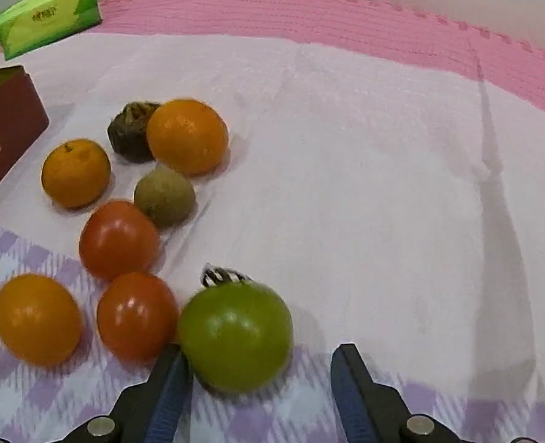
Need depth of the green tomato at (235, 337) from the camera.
The green tomato at (235, 337) sits about 9.9 cm away.
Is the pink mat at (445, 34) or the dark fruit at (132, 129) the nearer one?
Going with the dark fruit.
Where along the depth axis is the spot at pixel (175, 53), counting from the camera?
29.3 cm or so.
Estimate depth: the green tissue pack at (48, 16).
Around 34.7 cm.
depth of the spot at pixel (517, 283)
Roughly 13.6 cm.
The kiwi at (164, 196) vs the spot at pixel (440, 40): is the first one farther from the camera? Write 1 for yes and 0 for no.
0
